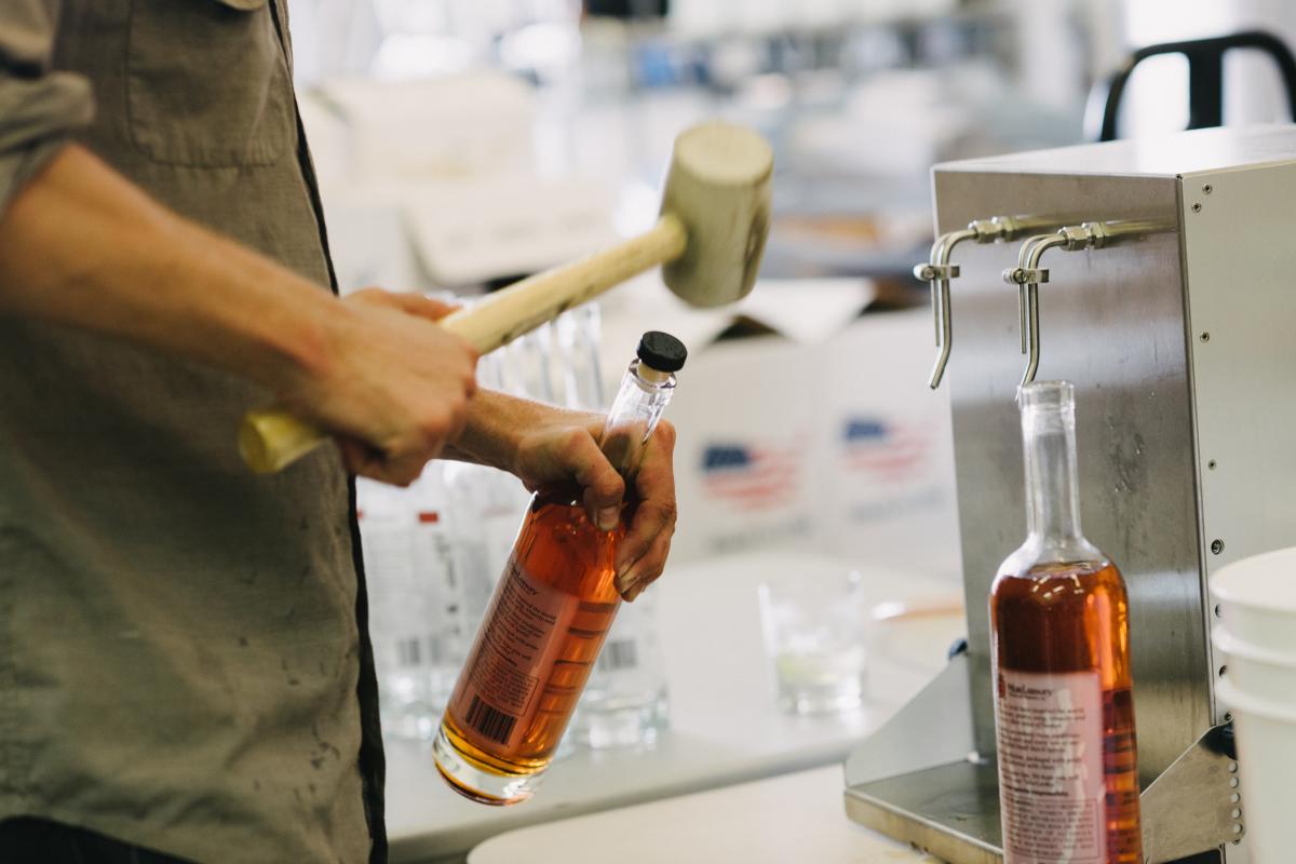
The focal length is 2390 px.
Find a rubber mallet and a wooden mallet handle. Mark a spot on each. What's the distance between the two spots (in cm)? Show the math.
Rubber mallet: pixel (678, 242), depth ≈ 137.8 cm
Wooden mallet handle: pixel (484, 331), depth ≈ 125.7 cm
Offset in the image plane ≈ 11.8 cm
Depth offset = 137.8 - 125.7 = 12.1 cm
Distance = √(offset in the image plane² + depth offset²) = √(11.8² + 12.1²) = 16.9 cm
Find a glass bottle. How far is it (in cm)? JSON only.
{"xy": [547, 612], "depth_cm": 133.4}
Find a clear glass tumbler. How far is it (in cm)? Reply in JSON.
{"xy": [817, 642], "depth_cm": 179.8}
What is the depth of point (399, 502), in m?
1.784
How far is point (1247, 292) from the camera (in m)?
1.337
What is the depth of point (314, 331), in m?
1.126
